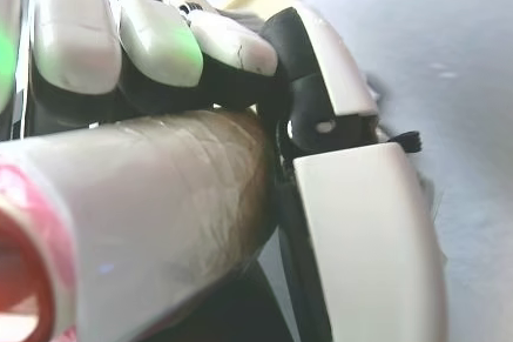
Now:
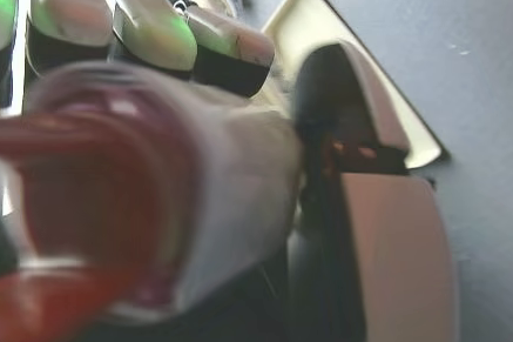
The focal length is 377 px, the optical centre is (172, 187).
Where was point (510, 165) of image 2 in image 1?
[454, 207]
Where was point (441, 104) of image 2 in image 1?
[400, 133]
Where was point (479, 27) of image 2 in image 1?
[476, 49]
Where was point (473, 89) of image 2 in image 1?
[443, 120]
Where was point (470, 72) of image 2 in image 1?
[446, 100]
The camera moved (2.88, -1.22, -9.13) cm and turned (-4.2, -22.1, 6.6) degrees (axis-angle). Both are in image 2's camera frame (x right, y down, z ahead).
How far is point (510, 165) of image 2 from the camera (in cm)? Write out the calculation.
Match in image 1: (454, 207)
Lens distortion: too large to triangulate
Estimated depth ≈ 23.9 cm
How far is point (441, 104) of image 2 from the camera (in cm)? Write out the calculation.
Match in image 1: (400, 133)
Lens distortion: too large to triangulate
Estimated depth ≈ 25.0 cm
